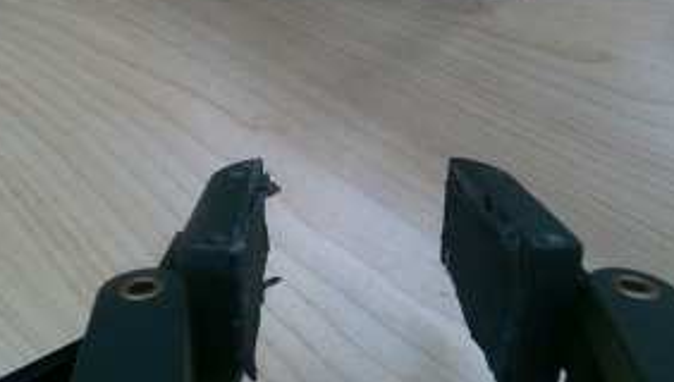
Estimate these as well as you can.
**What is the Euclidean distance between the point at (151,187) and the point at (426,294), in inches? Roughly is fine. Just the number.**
4

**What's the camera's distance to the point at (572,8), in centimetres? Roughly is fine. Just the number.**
20

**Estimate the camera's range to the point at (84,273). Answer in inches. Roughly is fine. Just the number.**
7

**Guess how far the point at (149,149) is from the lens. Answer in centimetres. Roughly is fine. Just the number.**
19

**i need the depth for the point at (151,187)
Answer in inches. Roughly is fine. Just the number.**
7

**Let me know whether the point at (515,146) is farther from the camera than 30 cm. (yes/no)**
no

